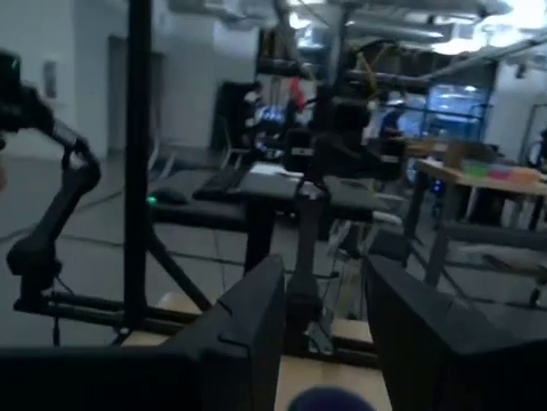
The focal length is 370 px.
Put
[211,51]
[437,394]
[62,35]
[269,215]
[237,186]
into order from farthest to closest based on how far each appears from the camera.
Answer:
1. [211,51]
2. [62,35]
3. [237,186]
4. [269,215]
5. [437,394]

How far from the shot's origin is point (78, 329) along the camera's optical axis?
2.666 feet

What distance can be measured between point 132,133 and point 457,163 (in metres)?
1.83

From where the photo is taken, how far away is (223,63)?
4.21 m

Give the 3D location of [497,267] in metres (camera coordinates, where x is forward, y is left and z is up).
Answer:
(2.108, -1.321, -0.366)

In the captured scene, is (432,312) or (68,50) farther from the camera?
(68,50)

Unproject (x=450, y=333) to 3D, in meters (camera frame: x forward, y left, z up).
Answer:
(0.060, -0.030, -0.021)

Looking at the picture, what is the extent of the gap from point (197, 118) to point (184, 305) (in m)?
3.72

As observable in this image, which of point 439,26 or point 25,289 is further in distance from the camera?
point 439,26

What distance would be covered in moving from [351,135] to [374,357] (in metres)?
0.49

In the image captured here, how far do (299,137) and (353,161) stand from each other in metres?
0.09

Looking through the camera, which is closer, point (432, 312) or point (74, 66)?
point (432, 312)

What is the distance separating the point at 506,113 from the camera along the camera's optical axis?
3.87 meters

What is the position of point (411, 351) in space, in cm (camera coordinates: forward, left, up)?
(7.2, -2.8, -2.9)

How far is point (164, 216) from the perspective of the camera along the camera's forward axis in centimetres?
106.5

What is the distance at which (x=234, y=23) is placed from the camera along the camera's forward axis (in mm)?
4112

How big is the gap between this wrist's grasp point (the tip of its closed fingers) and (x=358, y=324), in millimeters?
856

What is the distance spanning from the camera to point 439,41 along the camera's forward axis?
3.89m

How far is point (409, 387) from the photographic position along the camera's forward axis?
0.242 ft

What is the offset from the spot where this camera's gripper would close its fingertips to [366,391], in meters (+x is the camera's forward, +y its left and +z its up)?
(0.588, -0.164, -0.337)

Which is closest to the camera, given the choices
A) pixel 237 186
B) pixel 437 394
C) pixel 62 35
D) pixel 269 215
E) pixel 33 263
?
pixel 437 394

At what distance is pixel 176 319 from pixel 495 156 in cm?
188.0

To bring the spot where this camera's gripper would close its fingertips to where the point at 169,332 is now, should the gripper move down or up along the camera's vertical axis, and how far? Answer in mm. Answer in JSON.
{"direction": "down", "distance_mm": 259}

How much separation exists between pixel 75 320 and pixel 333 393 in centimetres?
60.2

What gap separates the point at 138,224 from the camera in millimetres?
752

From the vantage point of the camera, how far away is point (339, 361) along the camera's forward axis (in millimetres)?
774

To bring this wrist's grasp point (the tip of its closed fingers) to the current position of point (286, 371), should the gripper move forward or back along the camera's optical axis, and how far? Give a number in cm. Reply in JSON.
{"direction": "forward", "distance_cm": 62.3}
